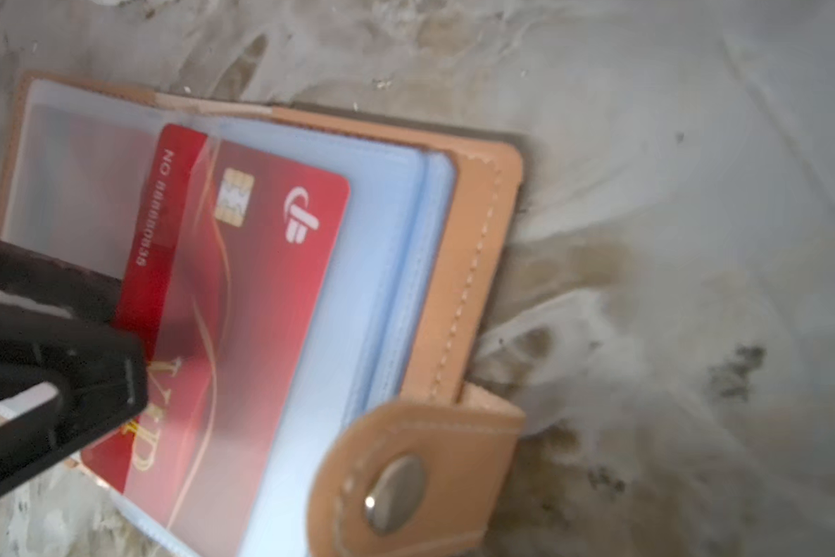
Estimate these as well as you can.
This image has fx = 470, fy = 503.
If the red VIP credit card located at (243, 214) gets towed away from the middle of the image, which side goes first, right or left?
left
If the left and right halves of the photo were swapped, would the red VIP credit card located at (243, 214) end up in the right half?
yes
